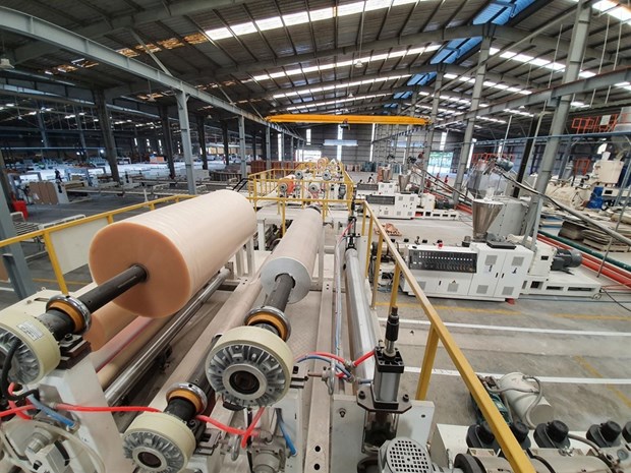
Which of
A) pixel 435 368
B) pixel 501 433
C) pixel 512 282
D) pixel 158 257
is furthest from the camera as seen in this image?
pixel 512 282

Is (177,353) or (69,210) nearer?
(177,353)

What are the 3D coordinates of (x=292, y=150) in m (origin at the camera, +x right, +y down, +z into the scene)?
(-3.14, -11.85, 36.66)

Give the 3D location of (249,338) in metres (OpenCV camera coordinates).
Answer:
(-0.26, 0.41, 1.07)

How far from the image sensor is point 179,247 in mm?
1740

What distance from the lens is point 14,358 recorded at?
118 centimetres

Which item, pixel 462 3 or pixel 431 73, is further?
pixel 431 73

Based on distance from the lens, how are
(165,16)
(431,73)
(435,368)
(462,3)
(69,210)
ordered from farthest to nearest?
(431,73)
(69,210)
(462,3)
(165,16)
(435,368)

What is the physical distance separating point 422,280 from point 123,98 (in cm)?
2212

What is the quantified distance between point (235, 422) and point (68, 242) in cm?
368

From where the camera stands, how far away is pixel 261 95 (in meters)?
18.2

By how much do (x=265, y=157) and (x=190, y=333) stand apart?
36.2 meters

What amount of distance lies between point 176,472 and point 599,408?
18.5ft

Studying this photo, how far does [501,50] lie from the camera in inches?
470

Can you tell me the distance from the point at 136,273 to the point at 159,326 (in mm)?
1118

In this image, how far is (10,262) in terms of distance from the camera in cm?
477

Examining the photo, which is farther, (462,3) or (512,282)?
(462,3)

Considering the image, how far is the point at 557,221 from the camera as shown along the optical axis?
32.2ft

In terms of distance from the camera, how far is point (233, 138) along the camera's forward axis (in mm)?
40656

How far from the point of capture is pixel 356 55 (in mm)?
14047

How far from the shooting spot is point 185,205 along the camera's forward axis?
2.23m

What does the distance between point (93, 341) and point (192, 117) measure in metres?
29.6

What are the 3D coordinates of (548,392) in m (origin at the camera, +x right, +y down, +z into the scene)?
(3.57, 2.39, 4.11)
